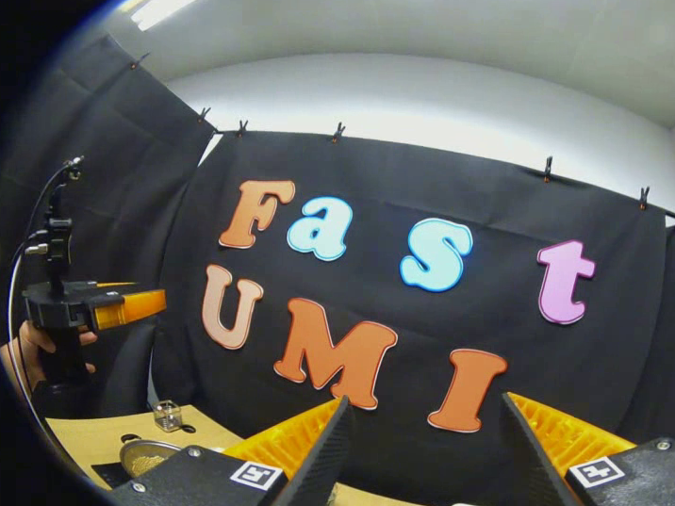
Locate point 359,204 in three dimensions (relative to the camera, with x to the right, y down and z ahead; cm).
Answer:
(6.3, -16.7, 89.8)

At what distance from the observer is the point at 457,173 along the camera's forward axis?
2.663 feet

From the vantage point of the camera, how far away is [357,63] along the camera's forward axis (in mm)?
1946

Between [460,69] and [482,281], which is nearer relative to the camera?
[482,281]

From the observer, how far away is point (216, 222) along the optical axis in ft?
3.793

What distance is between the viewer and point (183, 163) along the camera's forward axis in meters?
1.202

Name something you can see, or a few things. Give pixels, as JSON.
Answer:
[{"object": "small glass jar", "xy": [167, 415]}, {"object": "cable", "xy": [13, 297]}, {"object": "metal pot", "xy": [145, 459]}, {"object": "dark flat slab", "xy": [106, 474]}]

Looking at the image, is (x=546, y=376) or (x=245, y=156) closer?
(x=546, y=376)

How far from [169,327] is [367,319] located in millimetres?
868

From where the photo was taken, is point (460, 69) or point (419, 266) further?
point (460, 69)

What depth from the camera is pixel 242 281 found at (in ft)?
3.346

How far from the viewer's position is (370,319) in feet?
2.677

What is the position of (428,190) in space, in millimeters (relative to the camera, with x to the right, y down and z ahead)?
(259, -210, 839)

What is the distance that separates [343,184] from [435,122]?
108.6 cm

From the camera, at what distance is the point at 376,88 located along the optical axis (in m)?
1.822

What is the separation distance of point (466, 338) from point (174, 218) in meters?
1.293

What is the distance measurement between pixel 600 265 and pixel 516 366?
402mm

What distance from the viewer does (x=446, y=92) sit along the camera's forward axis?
1.639 metres
